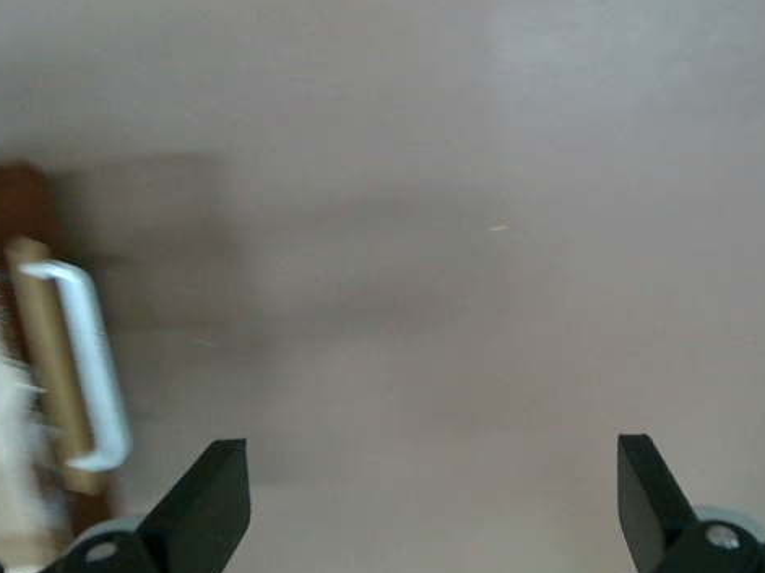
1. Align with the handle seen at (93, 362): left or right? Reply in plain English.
The lateral correction needed for the handle seen at (93, 362) is to the left.
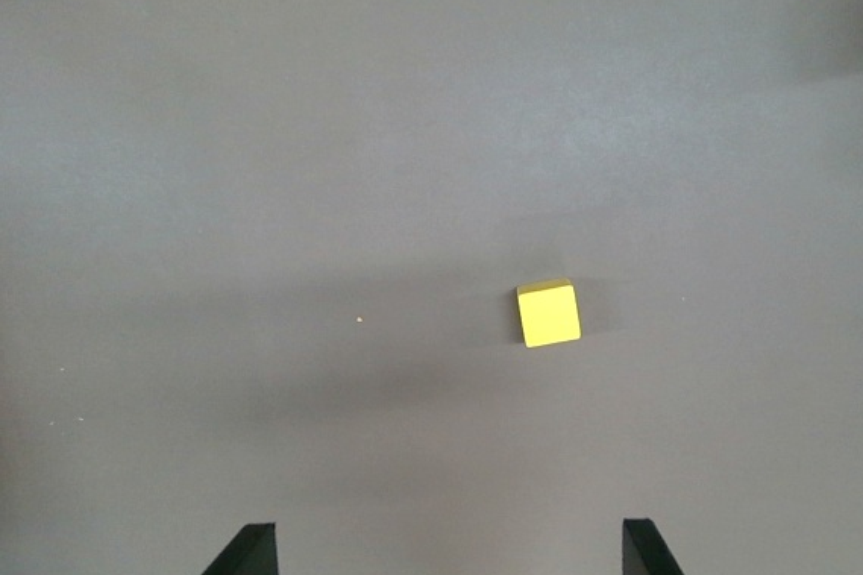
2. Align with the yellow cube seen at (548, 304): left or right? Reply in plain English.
The lateral correction needed for the yellow cube seen at (548, 304) is to the right.
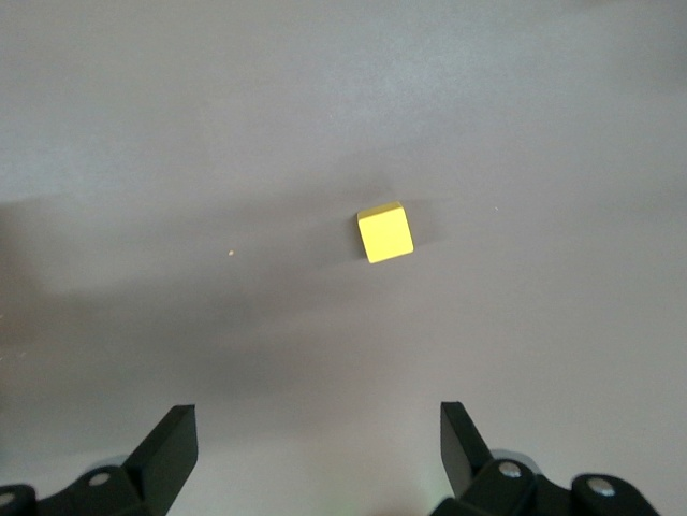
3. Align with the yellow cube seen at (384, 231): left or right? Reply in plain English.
The lateral correction needed for the yellow cube seen at (384, 231) is to the right.
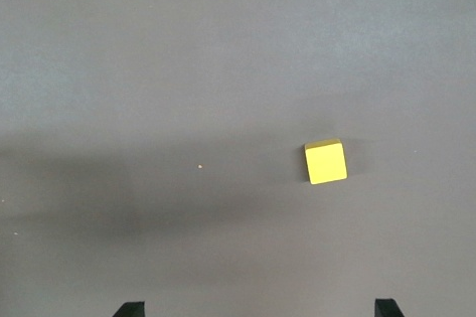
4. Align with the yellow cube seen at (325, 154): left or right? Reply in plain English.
The lateral correction needed for the yellow cube seen at (325, 154) is to the right.
